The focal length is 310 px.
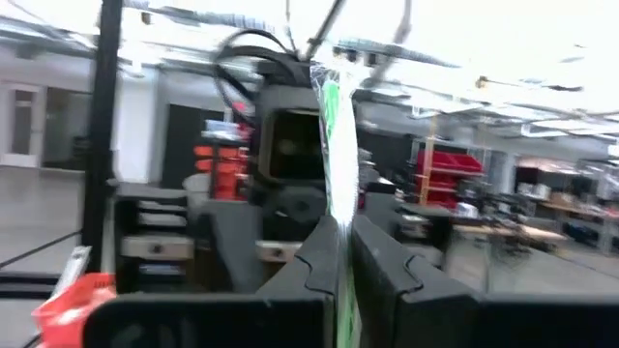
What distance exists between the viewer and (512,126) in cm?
483.4

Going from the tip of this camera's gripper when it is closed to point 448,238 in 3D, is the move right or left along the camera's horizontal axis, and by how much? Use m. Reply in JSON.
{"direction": "right", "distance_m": 0.071}

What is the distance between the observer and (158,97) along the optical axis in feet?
14.83

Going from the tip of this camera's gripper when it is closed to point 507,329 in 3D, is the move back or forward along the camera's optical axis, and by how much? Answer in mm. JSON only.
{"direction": "back", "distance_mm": 75}

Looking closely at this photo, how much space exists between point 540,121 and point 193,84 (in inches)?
208.05

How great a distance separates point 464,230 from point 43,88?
17.942 feet

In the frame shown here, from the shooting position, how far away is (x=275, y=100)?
20.7 centimetres

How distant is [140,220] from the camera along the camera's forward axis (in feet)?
0.54

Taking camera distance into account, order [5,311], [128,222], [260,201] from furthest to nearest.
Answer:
[5,311]
[260,201]
[128,222]

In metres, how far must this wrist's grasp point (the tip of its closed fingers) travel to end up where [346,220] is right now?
0.01

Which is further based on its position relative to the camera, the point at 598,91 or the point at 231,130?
the point at 598,91

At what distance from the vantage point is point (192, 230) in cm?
16.3

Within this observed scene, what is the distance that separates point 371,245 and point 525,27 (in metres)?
4.29

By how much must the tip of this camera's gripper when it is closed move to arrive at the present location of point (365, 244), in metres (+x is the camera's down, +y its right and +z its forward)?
(-0.001, 0.003, -0.028)

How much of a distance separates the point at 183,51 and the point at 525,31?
4311 millimetres

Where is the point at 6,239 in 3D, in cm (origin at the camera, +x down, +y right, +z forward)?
(58.0, -276.6, 281.3)

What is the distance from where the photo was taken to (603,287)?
11.636 feet

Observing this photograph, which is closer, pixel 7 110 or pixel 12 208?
pixel 12 208

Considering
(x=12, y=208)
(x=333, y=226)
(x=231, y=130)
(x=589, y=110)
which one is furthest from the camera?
(x=589, y=110)

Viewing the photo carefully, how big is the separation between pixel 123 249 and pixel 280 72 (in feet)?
0.49

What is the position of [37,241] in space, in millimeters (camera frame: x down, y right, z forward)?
(605, -2515, 2841)

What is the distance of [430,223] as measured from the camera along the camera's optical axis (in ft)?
0.61

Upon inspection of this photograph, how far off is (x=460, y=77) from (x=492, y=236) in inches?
98.80

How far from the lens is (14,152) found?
428.5 cm

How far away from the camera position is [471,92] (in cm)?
452.4

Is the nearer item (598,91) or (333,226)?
(333,226)

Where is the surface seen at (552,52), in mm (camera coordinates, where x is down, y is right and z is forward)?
(-1451, 2856, 3660)
